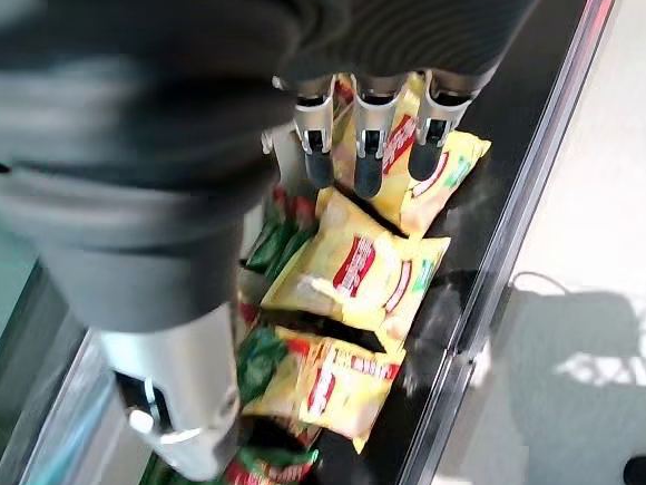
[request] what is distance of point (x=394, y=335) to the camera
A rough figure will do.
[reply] 49 centimetres
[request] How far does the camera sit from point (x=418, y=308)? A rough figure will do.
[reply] 49 centimetres
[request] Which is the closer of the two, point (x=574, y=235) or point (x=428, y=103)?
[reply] point (x=428, y=103)
